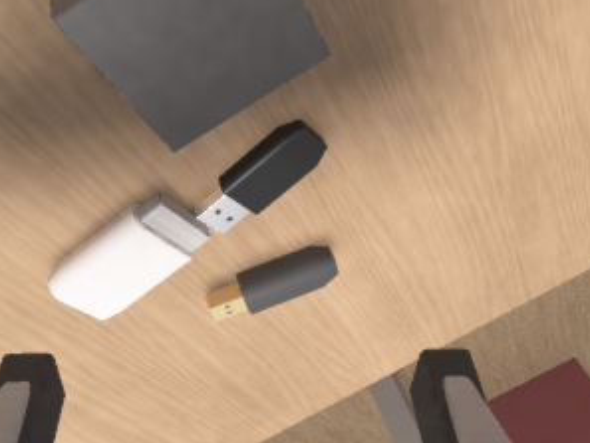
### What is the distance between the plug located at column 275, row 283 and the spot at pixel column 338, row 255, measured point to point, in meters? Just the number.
0.030

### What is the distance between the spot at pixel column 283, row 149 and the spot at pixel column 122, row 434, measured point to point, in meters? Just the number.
0.158

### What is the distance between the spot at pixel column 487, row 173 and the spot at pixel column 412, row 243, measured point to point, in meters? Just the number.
0.037

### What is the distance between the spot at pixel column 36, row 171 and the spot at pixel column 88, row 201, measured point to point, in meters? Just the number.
0.018

